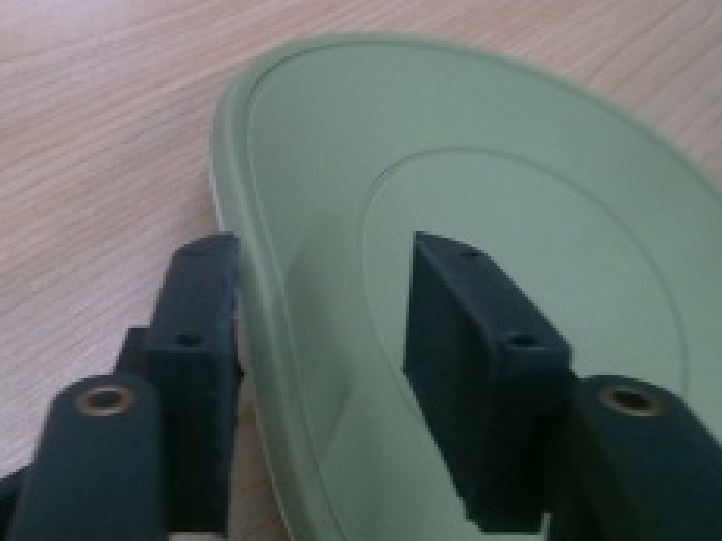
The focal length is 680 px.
- Check which of point (45,204) and point (492,45) is farther from the camera.
- Farther: point (492,45)
- How far away from the viewer does point (35,298) sit?
- 137 mm or so.
- please estimate depth for point (54,120)
- About 157 mm.
- Need depth of point (451,198) from the camera.
- About 176 mm from the camera.
- At what distance from the camera does point (498,51) appear?
- Maybe 222 mm.
- How far apart are point (451,198) and point (45,204) in real space, point to point?
- Close to 99 mm.
- I'd like the distance from the camera to point (532,370).
- Close to 76 mm.
